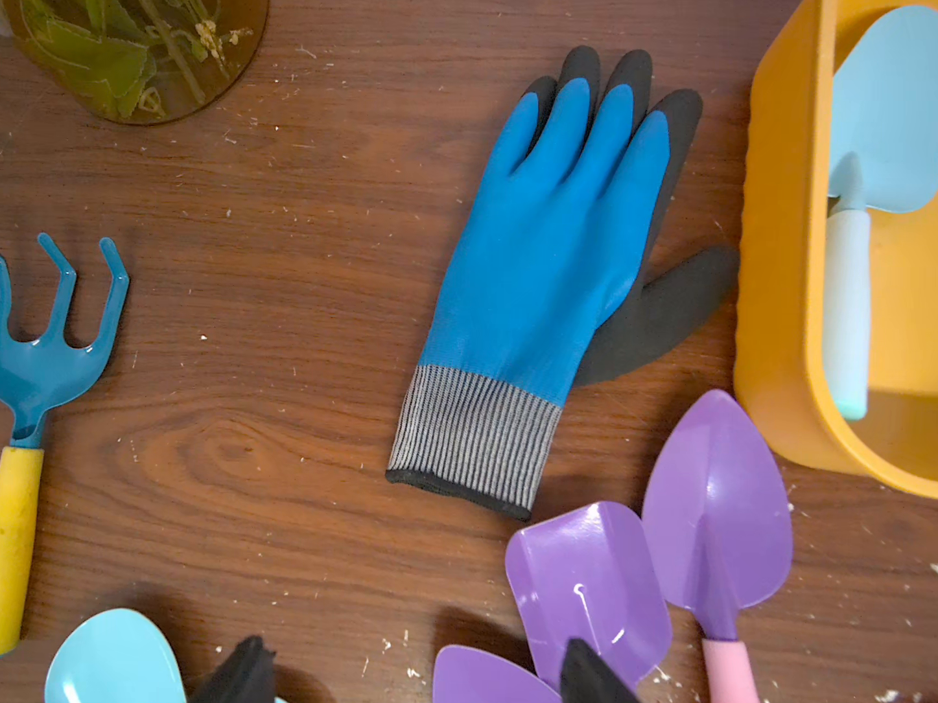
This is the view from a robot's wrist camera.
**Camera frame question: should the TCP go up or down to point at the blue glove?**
up

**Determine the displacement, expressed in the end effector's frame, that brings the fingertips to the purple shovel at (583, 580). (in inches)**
right 3.3 inches / down 3.2 inches / forward 3.5 inches

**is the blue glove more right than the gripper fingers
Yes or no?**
yes

